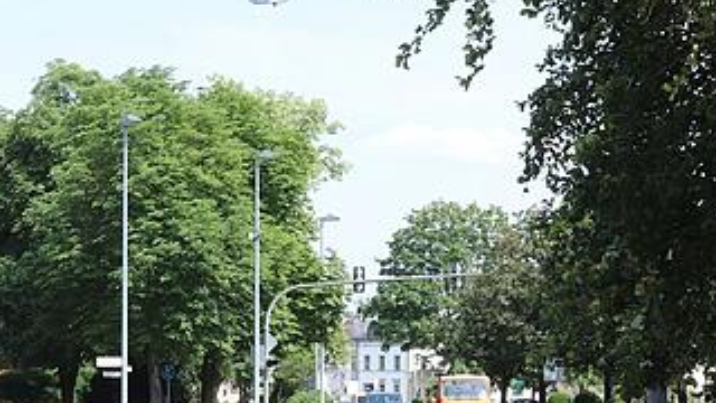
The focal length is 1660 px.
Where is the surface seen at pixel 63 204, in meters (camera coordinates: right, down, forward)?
(-10.89, 0.13, 61.93)

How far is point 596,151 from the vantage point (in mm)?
10696

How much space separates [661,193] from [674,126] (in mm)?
455

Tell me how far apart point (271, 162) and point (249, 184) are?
2947 millimetres

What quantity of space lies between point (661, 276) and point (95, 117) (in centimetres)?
5301

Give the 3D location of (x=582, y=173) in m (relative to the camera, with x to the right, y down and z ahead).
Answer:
(1.51, -0.19, 11.11)

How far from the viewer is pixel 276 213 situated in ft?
227

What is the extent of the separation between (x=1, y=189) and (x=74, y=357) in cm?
883

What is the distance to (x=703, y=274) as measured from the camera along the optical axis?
11524 mm

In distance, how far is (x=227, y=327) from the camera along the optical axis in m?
61.5

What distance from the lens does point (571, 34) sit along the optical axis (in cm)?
1044

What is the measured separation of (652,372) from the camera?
12290 millimetres

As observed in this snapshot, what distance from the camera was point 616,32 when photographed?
10216mm

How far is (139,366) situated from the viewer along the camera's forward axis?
213 ft

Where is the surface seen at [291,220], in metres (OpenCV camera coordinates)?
(-2.77, 0.81, 69.95)

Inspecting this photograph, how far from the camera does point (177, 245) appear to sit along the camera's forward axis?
192ft

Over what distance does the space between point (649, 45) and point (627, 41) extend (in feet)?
0.48

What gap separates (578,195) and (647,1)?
2.07m
